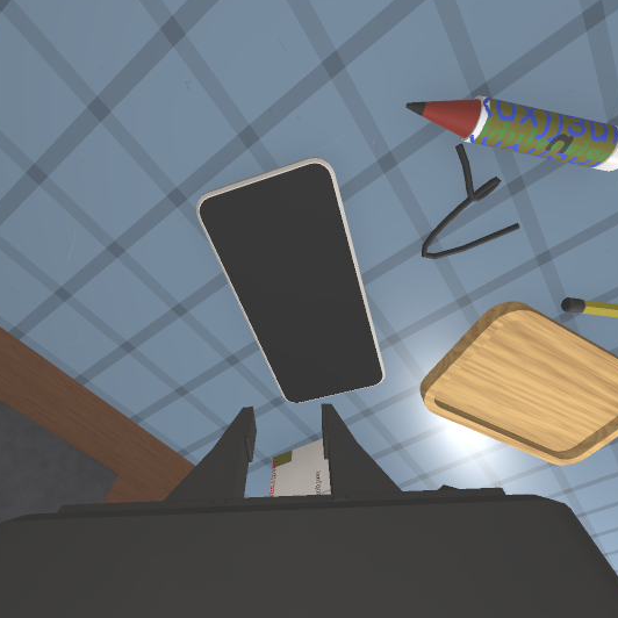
Check which of point (175,505) and the phone near (296,278) is farther from the camera. The phone near (296,278)
Which object has the greater depth, the marker near (531,131) or the tray near (532,386)? The tray
Point (224,106) is how far from the camera? (Unit: centimetres) 15.6 centimeters
At what distance from the camera does point (401,246) appear? (Unit: centimetres) 19.0 centimeters
The phone near (296,278) is how far from the marker near (531,131)? (Unit: centimetres) 12.3 centimeters
distance from camera to point (38,465)? (Unit: centimetres) 149.8 centimeters
From this vantage point, how far off is point (601,165)? (Unit: centimetres) 15.7 centimeters
Point (368,279): more than 37 centimeters from the lens or not? True or false? False
